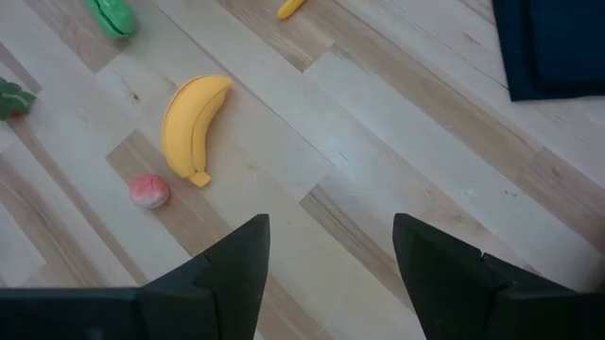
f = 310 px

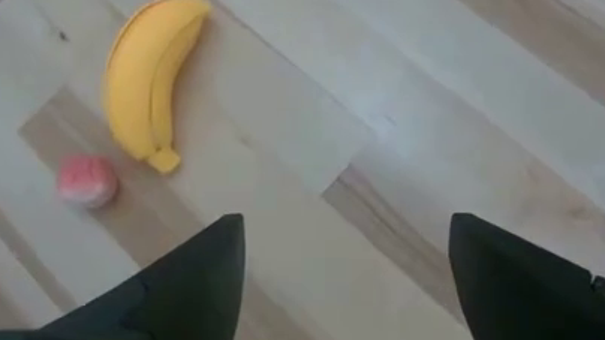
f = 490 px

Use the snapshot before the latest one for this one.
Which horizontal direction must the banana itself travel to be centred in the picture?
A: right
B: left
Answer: A
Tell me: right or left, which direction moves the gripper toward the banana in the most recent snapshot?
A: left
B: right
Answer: A
